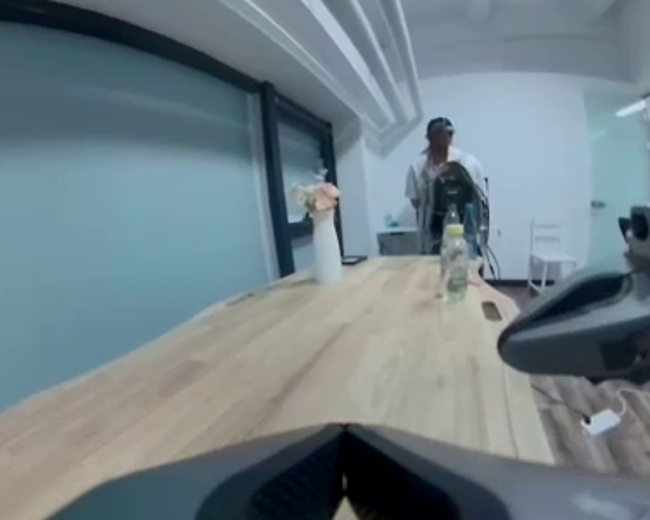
What depth does the camera see the point at (519, 260) at?
Approx. 273 centimetres.
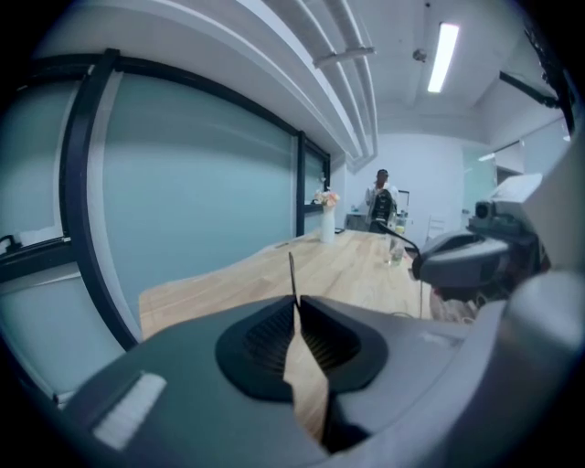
What depth does the camera see the point at (204, 240) at?
Approx. 79 centimetres.
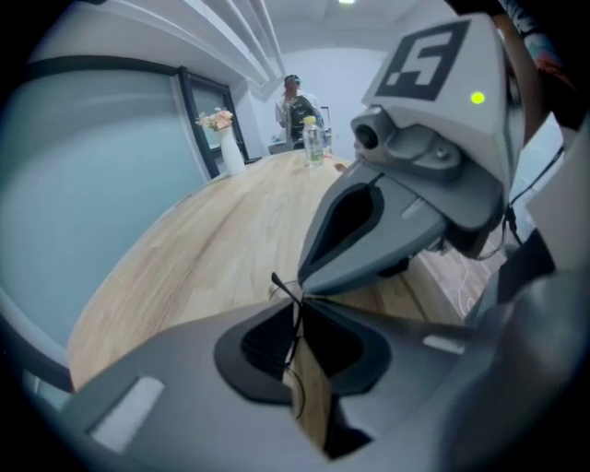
What depth does the camera see the point at (399, 164) at?
Approx. 8 centimetres.
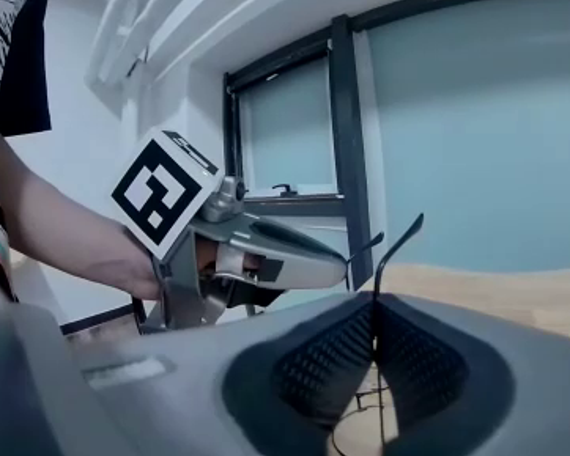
What depth does the camera see the point at (512, 258) at?
Approx. 66 centimetres.
